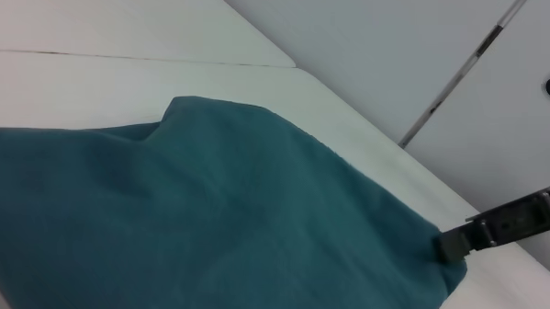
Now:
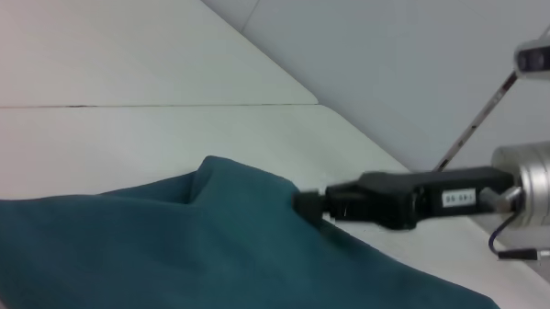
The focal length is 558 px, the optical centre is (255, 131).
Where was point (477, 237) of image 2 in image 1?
[448, 197]
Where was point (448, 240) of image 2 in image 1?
[419, 198]
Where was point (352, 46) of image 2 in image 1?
[329, 10]
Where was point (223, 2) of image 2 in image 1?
out of view
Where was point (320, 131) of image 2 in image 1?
[297, 93]
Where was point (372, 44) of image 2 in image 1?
[349, 8]
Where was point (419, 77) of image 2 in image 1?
[395, 41]
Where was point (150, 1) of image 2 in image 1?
out of view
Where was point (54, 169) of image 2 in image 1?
[24, 109]
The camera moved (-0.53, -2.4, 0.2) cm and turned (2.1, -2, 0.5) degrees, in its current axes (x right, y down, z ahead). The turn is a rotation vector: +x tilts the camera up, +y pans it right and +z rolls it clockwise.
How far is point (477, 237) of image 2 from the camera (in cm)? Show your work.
Same point in image 1: (448, 197)
Lens distortion: small
Without the rotation = (448, 197) rotated by (-2.1, 2, -0.5) degrees = (472, 217)
Disparity in y = 217 - 237 = -20 px
Pixels from centre = 217 - 131 = 86 px
Depth = (focal length * move down - pixels from centre * move ahead) / disparity = (558 * (-2.4) - 86 * 0.2) / (-20) = (-1339.2 - 17.2) / (-20) = -1356.4 / (-20) = 67.8 cm
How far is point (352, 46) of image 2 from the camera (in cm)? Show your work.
Same point in image 1: (329, 10)
Lens distortion: small
Without the rotation = (329, 10) rotated by (-2.1, 2, -0.5) degrees = (347, 30)
Disparity in y = 30 - 46 = -16 px
Pixels from centre = 30 - 131 = -101 px
Depth = (focal length * move down - pixels from centre * move ahead) / disparity = (558 * (-2.4) - (-101) * 0.2) / (-16) = (-1339.2 - (-20.2)) / (-16) = -1319 / (-16) = 82.4 cm
